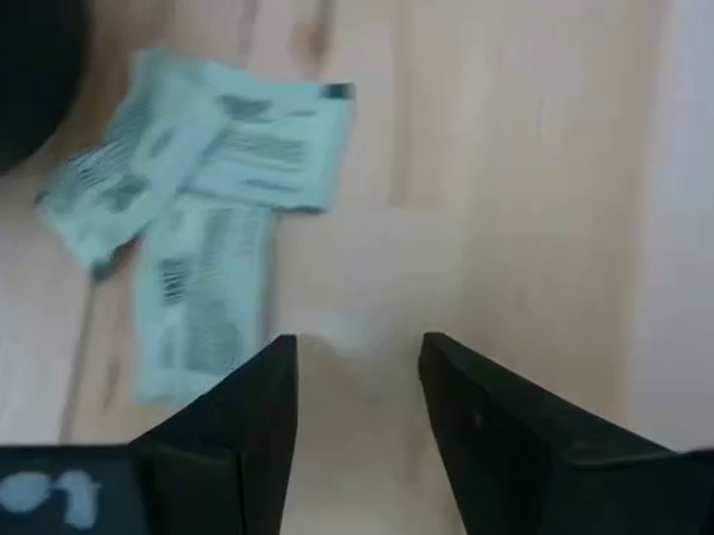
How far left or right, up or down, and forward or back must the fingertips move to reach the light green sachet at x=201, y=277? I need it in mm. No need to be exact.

40 mm left, then 13 mm up, then 15 mm forward

